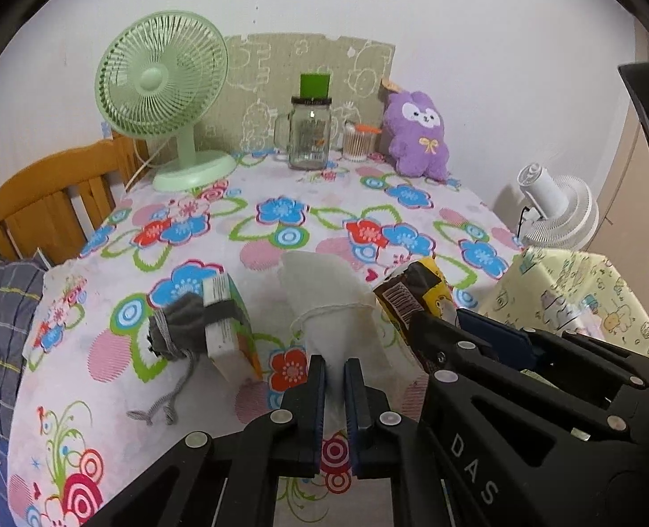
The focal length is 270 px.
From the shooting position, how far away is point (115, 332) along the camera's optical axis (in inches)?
8.11

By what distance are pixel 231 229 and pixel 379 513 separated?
335 millimetres

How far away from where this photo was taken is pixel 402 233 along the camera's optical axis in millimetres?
353

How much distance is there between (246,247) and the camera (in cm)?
31.0

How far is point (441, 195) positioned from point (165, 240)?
45.9cm

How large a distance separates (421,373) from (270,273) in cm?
17.5

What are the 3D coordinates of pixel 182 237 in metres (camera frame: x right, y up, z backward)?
(-0.183, 0.037, -0.322)

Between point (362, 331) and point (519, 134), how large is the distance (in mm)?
850

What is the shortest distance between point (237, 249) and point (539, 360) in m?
0.300

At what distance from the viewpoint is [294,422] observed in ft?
0.230

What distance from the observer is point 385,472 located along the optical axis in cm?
5.7

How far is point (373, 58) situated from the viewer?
1.556 ft

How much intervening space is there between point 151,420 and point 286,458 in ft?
0.544

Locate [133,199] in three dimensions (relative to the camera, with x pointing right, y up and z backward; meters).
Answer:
(-0.351, 0.127, -0.409)

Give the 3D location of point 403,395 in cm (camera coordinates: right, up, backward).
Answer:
(6.0, -10.0, -18.5)

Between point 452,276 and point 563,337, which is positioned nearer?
point 563,337

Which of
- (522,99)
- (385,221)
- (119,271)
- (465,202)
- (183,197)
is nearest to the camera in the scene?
(119,271)

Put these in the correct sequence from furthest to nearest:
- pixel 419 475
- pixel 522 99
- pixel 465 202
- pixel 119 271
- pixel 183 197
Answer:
pixel 522 99 → pixel 465 202 → pixel 183 197 → pixel 119 271 → pixel 419 475

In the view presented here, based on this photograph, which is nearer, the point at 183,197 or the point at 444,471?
the point at 444,471

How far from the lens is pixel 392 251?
321 millimetres

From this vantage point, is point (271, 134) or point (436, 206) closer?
point (436, 206)

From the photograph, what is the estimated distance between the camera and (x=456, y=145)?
62.8 cm

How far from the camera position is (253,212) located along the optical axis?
37.2 centimetres
